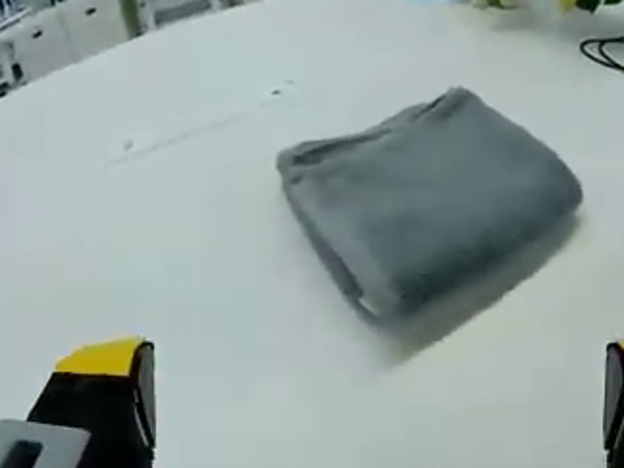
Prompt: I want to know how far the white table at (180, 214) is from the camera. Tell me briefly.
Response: About 14.2 in from the camera.

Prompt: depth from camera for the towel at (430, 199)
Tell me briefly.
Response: That's 10.3 in.

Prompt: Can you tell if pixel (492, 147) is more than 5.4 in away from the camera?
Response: Yes.

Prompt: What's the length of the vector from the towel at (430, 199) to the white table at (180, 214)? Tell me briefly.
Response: My estimate is 8.7 in.

